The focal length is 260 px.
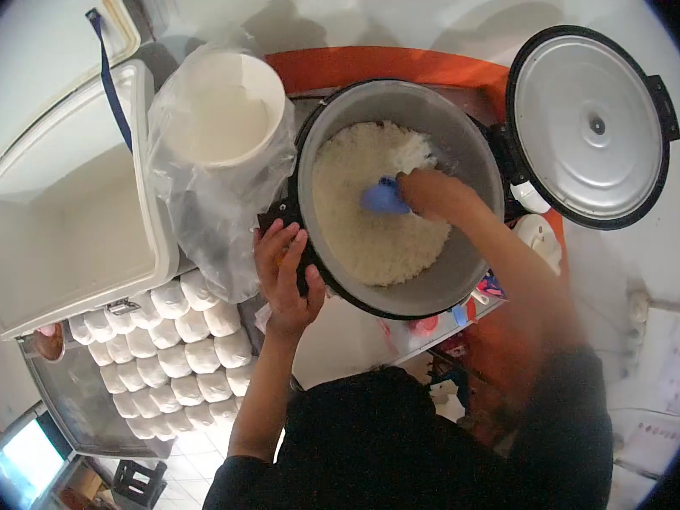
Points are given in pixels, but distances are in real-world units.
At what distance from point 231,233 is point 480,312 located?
81.0 centimetres

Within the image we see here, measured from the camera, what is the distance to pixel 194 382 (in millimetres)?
499

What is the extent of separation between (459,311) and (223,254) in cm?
59.7

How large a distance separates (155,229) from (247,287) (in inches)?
5.17

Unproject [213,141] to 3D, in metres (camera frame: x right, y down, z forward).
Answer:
(-0.121, -0.109, 0.214)

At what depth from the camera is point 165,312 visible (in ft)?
1.425

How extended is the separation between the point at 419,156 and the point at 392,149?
6.1 cm

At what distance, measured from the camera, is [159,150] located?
0.573ft

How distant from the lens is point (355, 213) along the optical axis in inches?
20.18

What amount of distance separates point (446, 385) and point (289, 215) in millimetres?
1181

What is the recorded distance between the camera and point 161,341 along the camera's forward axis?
1.516 feet

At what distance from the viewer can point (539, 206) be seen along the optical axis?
0.609 metres

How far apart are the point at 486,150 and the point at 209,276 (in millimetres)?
478

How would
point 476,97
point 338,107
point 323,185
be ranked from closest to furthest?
point 338,107, point 323,185, point 476,97

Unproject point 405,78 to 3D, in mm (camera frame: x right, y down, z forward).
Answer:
(235, -610, 738)

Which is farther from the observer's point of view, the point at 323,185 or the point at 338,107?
the point at 323,185

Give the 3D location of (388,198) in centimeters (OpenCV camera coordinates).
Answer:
(8.6, -10.0, 45.1)

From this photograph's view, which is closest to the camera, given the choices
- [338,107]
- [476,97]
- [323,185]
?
[338,107]

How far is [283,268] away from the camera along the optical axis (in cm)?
29.1

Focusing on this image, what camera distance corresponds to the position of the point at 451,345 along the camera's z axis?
1.487 meters

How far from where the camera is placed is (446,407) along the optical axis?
1.028m

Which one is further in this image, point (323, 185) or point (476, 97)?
point (476, 97)
